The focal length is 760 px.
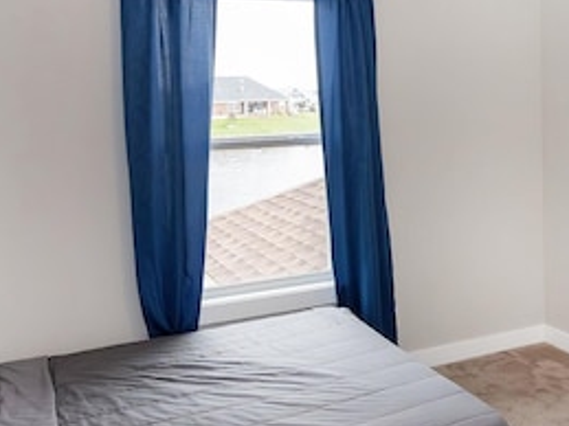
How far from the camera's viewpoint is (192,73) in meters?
3.57

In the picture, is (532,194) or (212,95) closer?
(212,95)

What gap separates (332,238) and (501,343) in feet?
4.41

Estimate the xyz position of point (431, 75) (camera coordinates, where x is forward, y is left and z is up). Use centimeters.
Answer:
(415, -81, 74)

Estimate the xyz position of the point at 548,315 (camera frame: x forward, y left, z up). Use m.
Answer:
(4.53, -1.63, -0.63)

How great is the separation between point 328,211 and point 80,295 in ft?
4.13

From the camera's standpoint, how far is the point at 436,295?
426 cm

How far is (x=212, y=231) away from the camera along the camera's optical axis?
3912 millimetres

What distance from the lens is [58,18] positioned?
3465mm

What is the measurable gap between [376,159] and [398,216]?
1.31ft

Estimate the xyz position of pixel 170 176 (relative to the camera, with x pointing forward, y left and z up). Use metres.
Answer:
(3.55, 0.50, 0.16)

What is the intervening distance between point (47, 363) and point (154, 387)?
59cm

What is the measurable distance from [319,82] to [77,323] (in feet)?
5.30

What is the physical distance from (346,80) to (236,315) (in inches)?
51.1

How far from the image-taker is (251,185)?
156 inches

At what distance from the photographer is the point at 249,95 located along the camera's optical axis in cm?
394

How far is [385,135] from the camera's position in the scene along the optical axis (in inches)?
160

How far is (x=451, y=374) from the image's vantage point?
4.11 metres

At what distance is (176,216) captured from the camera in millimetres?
3564
